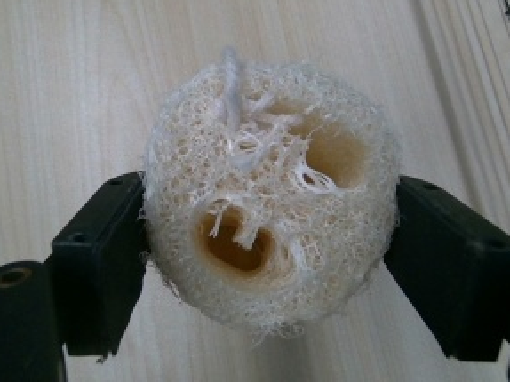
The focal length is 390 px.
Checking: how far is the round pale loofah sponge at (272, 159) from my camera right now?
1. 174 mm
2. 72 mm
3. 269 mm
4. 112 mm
2
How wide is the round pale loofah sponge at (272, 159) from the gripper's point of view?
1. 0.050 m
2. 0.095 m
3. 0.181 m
1
